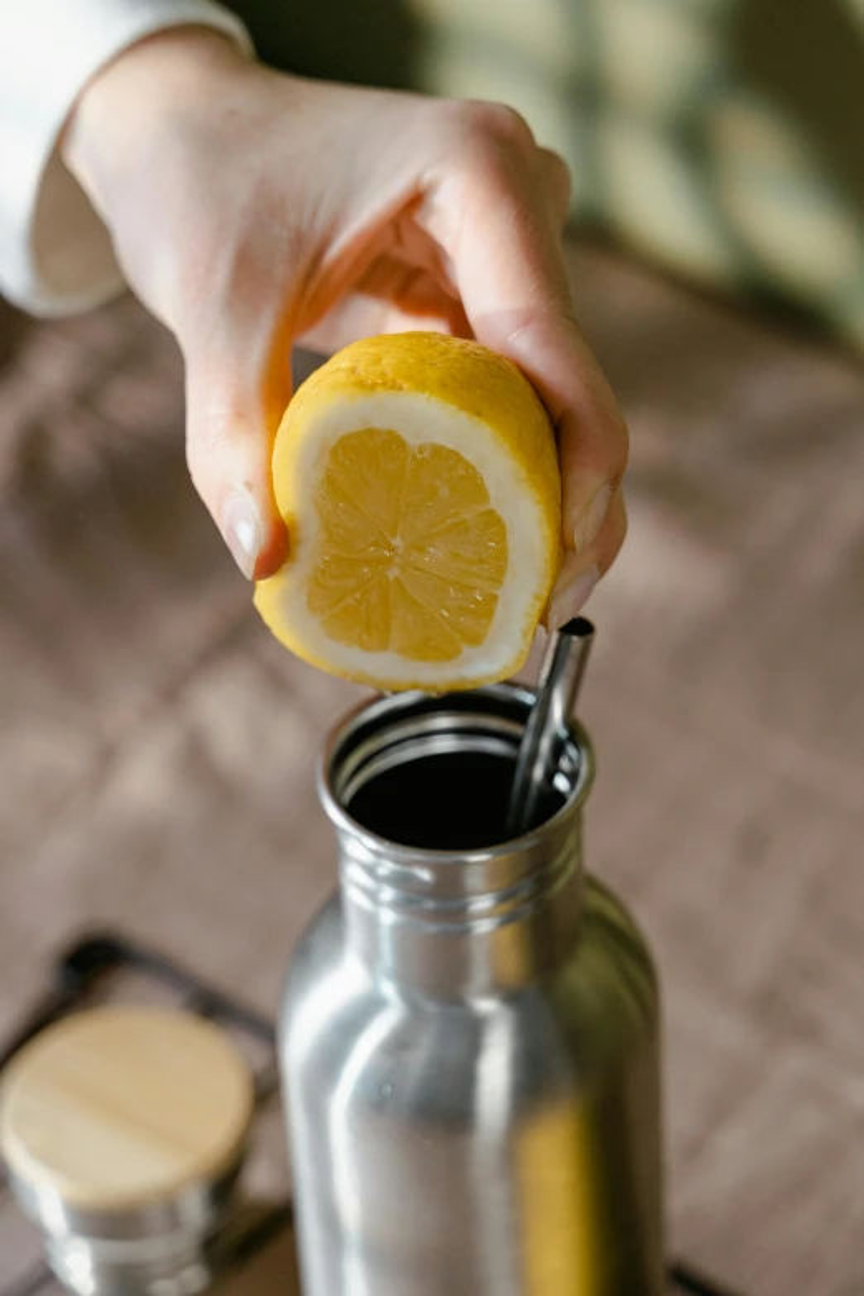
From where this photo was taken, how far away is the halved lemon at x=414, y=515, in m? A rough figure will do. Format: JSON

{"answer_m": 0.49}

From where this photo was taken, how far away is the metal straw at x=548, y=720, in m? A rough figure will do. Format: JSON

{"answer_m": 0.49}

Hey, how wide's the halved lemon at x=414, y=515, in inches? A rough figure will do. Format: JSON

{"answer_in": 2}

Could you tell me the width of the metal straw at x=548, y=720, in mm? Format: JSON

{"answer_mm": 8}

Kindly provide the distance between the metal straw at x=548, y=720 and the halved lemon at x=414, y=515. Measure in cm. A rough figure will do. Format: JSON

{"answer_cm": 5}

